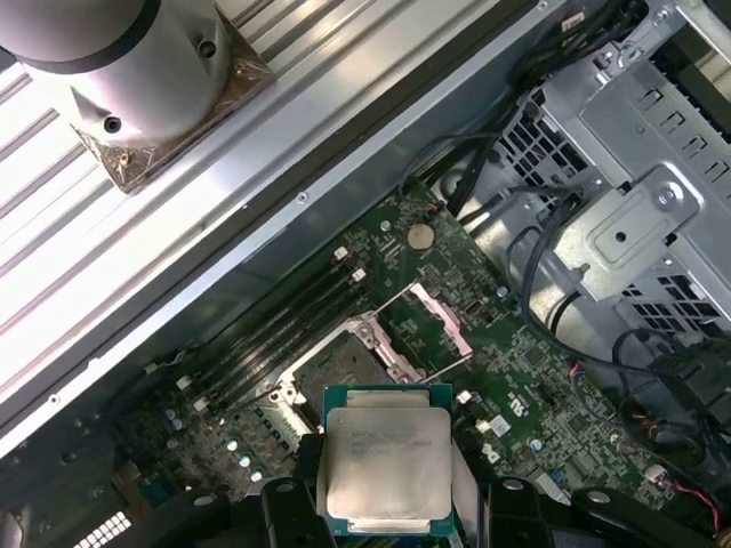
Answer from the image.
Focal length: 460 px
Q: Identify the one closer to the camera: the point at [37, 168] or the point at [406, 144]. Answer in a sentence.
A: The nearer to the camera, of the point at [37, 168] and the point at [406, 144], is the point at [406, 144].
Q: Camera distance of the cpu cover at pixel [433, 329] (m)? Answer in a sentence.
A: Relative to the camera, the cpu cover at pixel [433, 329] sits at a depth of 0.34 m.
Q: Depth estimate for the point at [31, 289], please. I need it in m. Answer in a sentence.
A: The distance between the lens and the point at [31, 289] is 0.37 m.
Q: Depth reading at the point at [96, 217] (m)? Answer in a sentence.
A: In this image, the depth of the point at [96, 217] is roughly 0.38 m.
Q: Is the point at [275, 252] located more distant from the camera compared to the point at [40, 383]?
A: yes
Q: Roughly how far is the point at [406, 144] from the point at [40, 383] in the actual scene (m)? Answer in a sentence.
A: From the point at [406, 144] to the point at [40, 383] it is 0.22 m.
